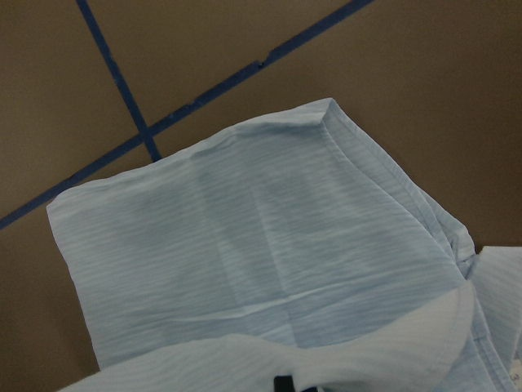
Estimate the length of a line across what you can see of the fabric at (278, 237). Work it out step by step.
Physical span: about 32.8 cm
Edges: (81, 306), (419, 188)
Span in pixels = sqrt((419 - 81)^2 + (306 - 188)^2) = 358 px
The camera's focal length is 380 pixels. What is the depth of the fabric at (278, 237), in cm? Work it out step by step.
Depth = focal length * physical span / span in pixels = 380 * 32.8 / 358 = 34.8 cm
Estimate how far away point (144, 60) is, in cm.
35.4
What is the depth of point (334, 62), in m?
0.312
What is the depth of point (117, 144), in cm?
36.2
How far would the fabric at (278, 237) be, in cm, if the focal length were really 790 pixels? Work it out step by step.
Depth = focal length * physical span / span in pixels = 790 * 32.8 / 358 = 72.4 cm
